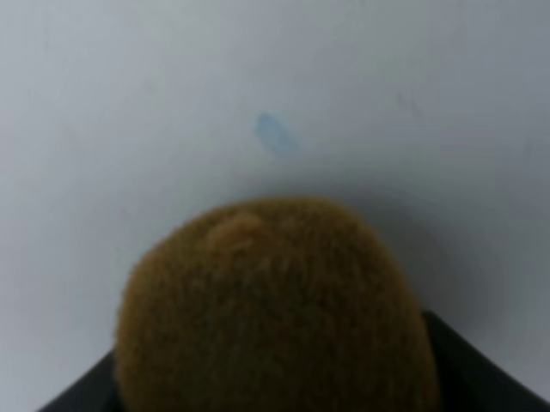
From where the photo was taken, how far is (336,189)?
0.407 feet

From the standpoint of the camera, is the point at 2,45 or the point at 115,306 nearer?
the point at 2,45

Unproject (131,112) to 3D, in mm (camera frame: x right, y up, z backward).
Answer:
(-32, 20, -114)

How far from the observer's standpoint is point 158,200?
0.122m

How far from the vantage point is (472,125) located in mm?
119

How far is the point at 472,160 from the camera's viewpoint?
0.123 meters

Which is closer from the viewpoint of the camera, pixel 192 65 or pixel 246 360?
pixel 246 360

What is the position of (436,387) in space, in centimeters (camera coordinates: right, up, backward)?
(2.8, -3.2, -9.2)

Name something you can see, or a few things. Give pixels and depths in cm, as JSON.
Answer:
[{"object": "kiwi", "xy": [275, 313], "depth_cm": 8.5}]

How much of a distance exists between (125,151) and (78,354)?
58mm

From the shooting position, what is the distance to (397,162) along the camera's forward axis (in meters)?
0.122

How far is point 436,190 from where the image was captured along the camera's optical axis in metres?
0.125

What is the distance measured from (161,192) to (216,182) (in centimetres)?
1.3

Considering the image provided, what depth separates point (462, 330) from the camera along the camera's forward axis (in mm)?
142

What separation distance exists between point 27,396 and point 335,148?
4.18 inches

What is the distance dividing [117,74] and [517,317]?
116 millimetres

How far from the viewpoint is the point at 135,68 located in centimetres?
11.1
